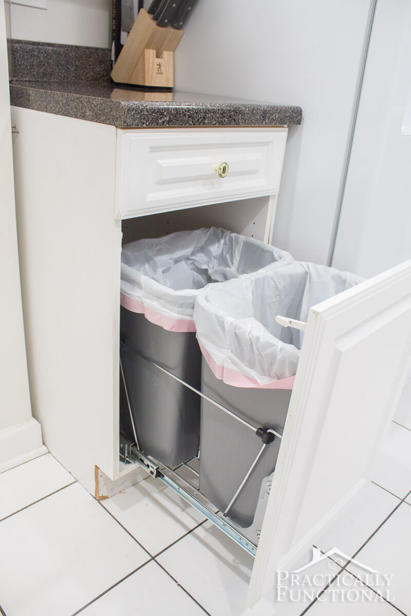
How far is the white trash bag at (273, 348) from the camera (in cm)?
91.6
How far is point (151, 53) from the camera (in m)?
1.316
